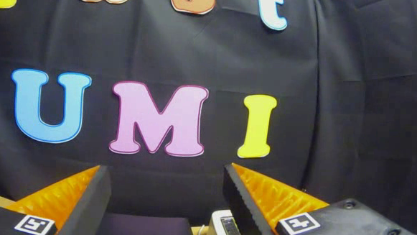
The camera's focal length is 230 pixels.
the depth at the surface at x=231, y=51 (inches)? Roughly 40.7 inches.
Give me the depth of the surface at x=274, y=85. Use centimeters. Roughly 109.6 centimeters.
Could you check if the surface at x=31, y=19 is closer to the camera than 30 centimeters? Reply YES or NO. NO.
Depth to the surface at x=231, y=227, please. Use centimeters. Roughly 59.2 centimeters.
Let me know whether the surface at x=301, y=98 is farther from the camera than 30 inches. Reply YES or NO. YES.
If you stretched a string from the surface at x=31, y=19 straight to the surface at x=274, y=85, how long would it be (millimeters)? Roughly 1202 millimeters.
